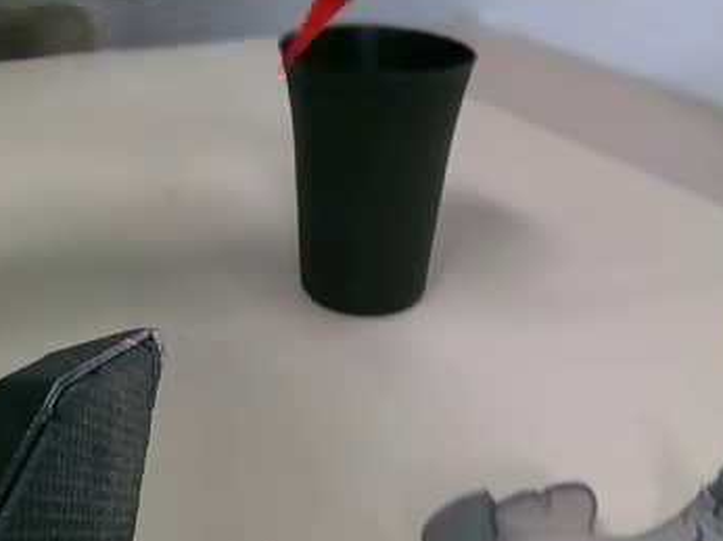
Query: How much distance separates the camera from the point at (316, 285), in m? Round it.
Result: 0.39
Query: Could you estimate how far the point at (558, 516) is from the camera, in m? Round it.
Result: 0.26
Query: How far does the point at (28, 502) sit from the point at (439, 191), in m? Round it.
Result: 0.32
Query: In three-dimensional space, how far apart are the point at (111, 471) and the point at (558, 516), in m? Round it.
Result: 0.20
Query: How far back from the lens is the point at (26, 414), in m? Round it.
Result: 0.07
Query: depth from camera for the point at (439, 191)
(Unit: m) Round it.
Result: 0.38
